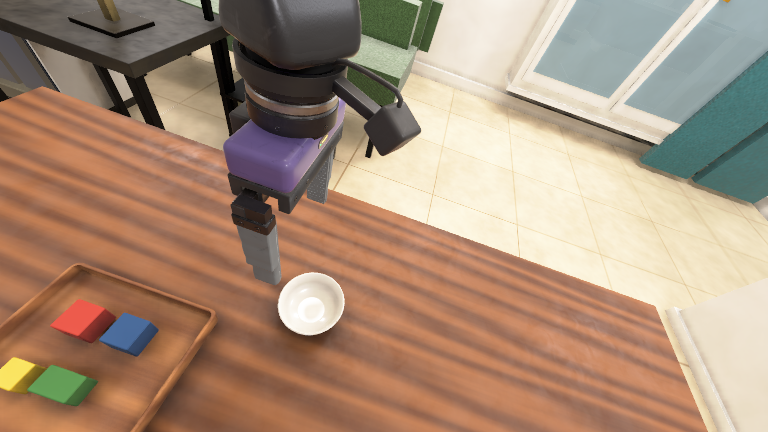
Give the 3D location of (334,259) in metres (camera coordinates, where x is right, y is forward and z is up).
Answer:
(-0.094, 0.541, -0.083)

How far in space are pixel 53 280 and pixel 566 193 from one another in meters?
2.703

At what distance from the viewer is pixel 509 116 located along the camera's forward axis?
2.939 m

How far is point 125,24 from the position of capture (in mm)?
949

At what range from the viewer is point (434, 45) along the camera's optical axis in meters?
2.869

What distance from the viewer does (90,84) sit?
5.002 ft

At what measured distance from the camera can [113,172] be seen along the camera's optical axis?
552 mm

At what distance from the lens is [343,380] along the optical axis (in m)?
0.418

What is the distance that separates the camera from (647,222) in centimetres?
227.7

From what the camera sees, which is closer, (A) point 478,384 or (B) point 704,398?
(A) point 478,384

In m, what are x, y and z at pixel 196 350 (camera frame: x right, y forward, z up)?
(-0.259, 0.392, -0.186)

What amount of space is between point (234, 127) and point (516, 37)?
321.1cm

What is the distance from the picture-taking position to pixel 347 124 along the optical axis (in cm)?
219.1

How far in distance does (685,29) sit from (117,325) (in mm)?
3472

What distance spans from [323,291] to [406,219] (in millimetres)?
256

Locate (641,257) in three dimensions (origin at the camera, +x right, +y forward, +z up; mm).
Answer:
(1798, 1983, -290)

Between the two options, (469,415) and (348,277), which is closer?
(469,415)

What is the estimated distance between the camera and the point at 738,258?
2.247 meters

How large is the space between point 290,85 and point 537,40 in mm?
2960

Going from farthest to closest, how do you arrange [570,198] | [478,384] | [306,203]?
[570,198] > [306,203] > [478,384]

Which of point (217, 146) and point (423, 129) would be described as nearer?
point (217, 146)

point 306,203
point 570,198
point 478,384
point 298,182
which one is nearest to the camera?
point 298,182

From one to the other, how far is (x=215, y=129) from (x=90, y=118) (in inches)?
52.01
